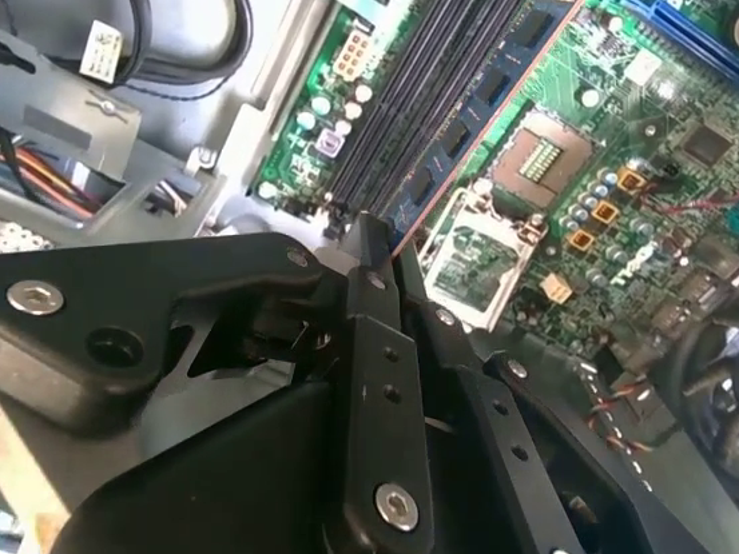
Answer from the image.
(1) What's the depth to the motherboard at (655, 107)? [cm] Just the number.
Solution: 24.7
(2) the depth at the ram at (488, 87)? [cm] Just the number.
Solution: 14.2
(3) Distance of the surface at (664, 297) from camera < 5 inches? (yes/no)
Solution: No.
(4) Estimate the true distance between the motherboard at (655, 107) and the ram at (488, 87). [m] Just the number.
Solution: 0.150
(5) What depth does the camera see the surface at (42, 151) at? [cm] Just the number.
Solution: 24.3
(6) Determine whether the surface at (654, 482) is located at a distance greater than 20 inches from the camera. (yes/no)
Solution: No.
